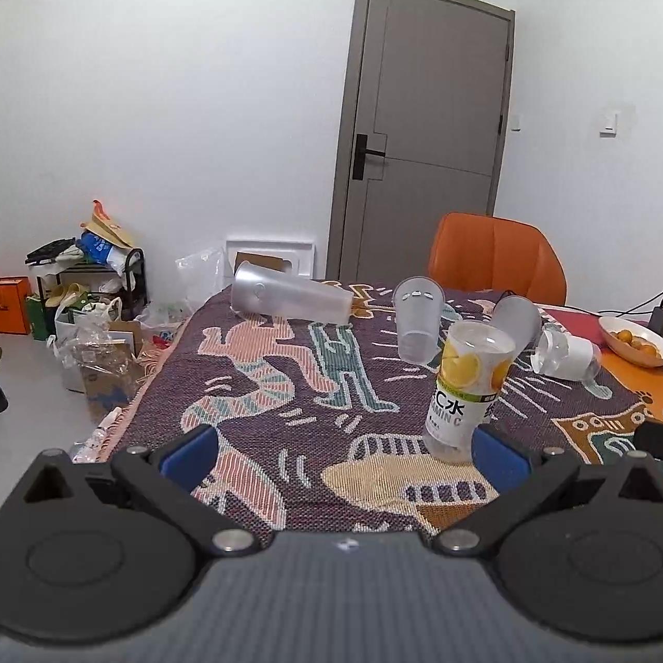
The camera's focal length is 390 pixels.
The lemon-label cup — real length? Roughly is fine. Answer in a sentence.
The estimated length of the lemon-label cup is 12 centimetres.
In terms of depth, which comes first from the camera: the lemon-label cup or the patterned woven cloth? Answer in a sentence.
Weighing the lemon-label cup against the patterned woven cloth for camera distance, the nearer is the lemon-label cup.
